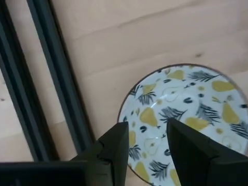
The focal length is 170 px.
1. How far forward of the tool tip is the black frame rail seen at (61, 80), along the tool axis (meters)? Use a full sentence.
Along the tool axis, the black frame rail seen at (61, 80) sits beyond the tool tip by 0.080m.
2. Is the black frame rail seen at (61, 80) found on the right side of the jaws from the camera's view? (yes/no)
No.
